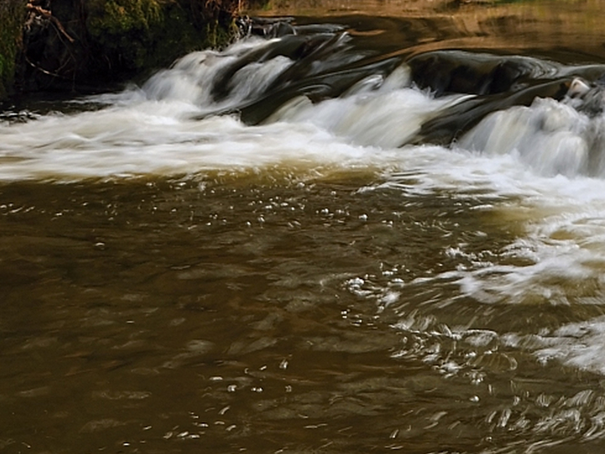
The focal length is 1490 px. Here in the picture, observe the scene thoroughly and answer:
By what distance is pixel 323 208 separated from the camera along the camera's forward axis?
7.00 meters

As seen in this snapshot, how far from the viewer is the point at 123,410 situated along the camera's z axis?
454 cm

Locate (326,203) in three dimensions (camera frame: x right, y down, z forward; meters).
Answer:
(0.12, -0.12, 7.11)

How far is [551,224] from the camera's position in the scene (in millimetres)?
6577

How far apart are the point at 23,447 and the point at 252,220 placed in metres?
2.66

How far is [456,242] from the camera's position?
6.35 meters

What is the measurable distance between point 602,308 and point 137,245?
2085 mm

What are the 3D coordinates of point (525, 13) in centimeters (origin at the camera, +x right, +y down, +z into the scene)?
(176, -168, 1157)

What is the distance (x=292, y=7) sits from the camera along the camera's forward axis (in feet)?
40.6

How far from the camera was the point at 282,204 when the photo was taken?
23.3 feet

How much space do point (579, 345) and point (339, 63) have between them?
506 centimetres

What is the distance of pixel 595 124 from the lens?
7.83 m

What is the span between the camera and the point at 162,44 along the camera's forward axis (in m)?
10.2

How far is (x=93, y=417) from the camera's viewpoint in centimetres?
449

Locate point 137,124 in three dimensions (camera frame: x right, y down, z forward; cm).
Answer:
(-99, -63, 917)
